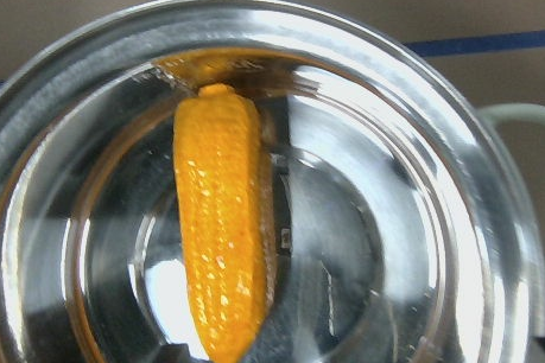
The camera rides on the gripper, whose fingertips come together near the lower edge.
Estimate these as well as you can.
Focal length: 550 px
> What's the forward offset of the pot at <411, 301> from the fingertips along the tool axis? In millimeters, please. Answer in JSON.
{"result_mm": 118}
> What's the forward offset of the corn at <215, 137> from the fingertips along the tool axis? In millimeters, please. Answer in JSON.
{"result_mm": 96}
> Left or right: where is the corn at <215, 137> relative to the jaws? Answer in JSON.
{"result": "left"}
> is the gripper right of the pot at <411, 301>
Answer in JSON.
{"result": false}
